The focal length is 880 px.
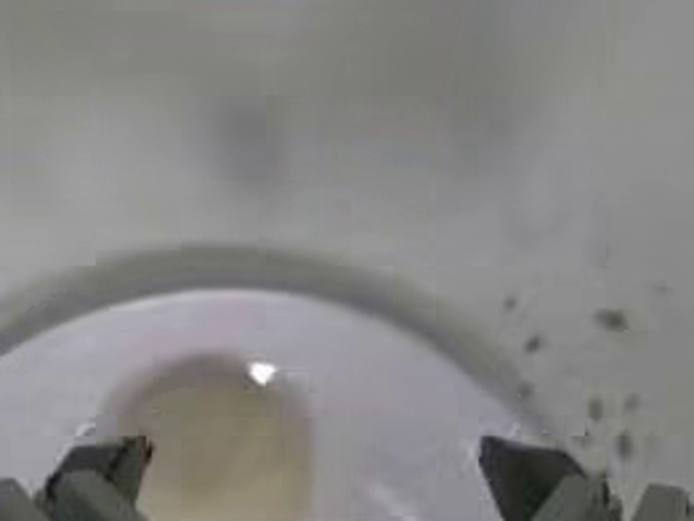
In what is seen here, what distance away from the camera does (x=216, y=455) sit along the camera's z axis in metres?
0.347

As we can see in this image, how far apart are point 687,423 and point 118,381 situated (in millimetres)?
258

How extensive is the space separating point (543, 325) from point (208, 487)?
16.6 cm

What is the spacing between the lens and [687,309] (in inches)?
16.83

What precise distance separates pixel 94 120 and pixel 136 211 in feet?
0.142

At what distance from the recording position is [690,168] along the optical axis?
0.443 meters

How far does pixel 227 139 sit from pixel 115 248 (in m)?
0.068

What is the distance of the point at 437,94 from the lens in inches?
16.27

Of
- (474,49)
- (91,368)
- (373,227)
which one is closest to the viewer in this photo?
(91,368)

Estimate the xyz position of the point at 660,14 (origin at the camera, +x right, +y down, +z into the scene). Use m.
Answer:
(0.157, -0.124, 0.457)

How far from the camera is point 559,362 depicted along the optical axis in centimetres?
40.5

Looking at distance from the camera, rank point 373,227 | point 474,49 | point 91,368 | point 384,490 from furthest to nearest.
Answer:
point 474,49 → point 373,227 → point 384,490 → point 91,368

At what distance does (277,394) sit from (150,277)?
0.071 meters

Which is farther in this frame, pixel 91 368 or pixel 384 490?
pixel 384 490

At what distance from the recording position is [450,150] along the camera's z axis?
0.409m

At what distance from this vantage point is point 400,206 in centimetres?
39.7

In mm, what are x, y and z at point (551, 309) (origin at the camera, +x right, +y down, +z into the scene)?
(92, 22, 408)

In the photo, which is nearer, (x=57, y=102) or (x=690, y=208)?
(x=57, y=102)

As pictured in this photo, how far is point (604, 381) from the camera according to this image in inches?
16.08

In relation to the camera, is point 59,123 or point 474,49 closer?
point 59,123

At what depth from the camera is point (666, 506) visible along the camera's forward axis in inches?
7.06

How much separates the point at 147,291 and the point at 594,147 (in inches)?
8.75

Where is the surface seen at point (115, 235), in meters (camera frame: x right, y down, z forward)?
(-0.097, -0.011, 0.360)
